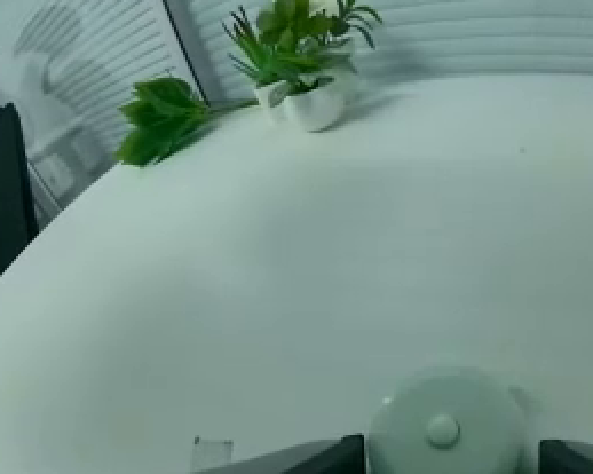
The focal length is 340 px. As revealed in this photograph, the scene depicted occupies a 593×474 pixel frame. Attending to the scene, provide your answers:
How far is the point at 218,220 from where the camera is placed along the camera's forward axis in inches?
11.86

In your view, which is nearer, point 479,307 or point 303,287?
point 479,307

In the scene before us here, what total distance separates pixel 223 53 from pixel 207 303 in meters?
0.525

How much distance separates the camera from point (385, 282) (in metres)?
0.165

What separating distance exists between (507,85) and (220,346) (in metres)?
0.342

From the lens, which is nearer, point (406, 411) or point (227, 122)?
point (406, 411)

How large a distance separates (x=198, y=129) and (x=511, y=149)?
0.499 metres

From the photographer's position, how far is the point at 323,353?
15.1 cm

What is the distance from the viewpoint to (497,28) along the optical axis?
13.16 inches

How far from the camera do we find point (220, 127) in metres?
0.551

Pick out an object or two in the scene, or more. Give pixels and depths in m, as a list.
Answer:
- white tabletop (463,207): 0.180 m

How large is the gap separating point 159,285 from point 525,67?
44.1 cm

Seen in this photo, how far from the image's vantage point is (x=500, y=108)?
0.850 feet

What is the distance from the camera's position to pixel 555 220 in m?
0.141

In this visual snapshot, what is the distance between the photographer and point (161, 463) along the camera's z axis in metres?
0.148

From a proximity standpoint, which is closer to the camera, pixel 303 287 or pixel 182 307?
pixel 303 287

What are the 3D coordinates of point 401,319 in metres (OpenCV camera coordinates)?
(0.044, 0.036, 0.143)

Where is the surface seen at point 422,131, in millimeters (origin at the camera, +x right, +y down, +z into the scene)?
(101, -92, 279)
